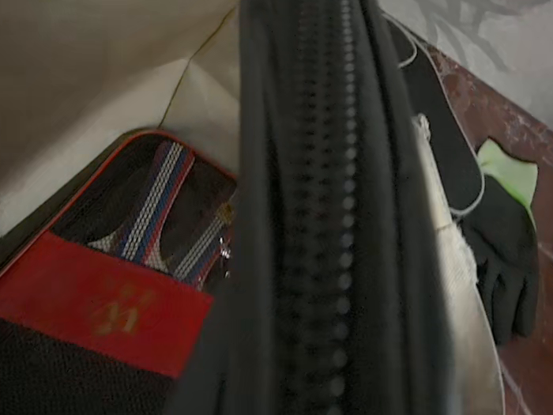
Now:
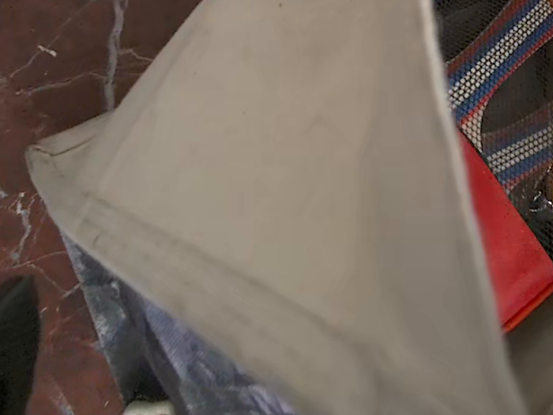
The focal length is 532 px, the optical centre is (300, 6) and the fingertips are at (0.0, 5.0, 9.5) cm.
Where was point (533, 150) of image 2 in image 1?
[206, 244]
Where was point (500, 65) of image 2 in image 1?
[157, 205]
